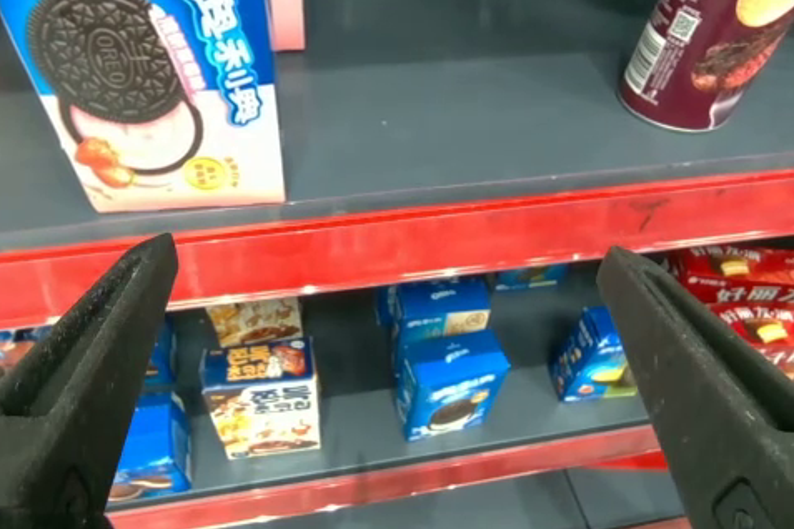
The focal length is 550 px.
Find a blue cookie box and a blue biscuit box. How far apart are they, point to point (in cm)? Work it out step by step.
Blue cookie box: at (153, 456), depth: about 53.7 cm
Blue biscuit box: at (456, 366), depth: about 55.7 cm
Offset in the image plane: about 31.5 cm
Depth offset = 55.7 - 53.7 = 2.0 cm
Distance = sqrt(offset in the image plane^2 + depth offset^2) = sqrt(31.5^2 + 2.0^2) = 31.6 cm
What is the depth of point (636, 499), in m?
0.996
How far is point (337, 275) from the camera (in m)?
0.301
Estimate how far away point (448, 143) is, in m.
0.303
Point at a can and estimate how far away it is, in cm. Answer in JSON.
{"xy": [719, 24], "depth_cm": 27.6}
